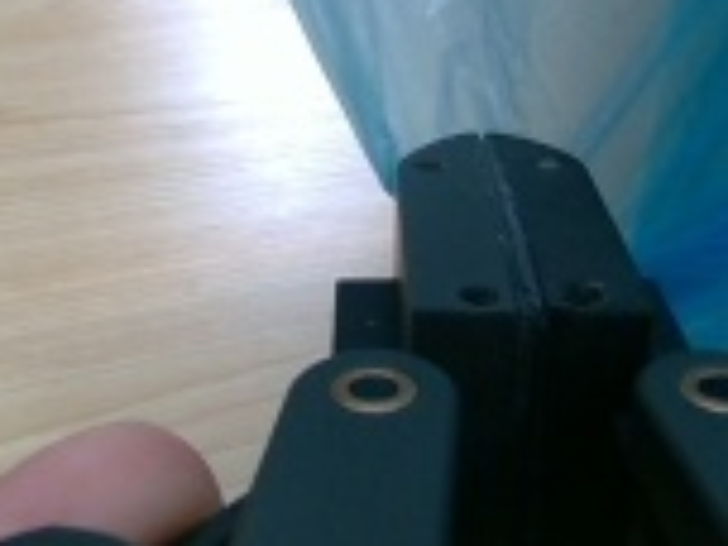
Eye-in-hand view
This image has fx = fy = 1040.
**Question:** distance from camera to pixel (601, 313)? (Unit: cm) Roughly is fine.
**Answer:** Approximately 8 centimeters.

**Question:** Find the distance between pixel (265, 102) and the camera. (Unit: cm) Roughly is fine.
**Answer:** I'd estimate 27 centimeters.

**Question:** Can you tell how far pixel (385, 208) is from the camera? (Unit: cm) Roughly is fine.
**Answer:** Its depth is about 24 centimeters.

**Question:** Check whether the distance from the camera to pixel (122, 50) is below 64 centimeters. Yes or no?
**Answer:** Yes

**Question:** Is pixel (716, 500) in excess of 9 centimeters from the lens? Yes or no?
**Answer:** No

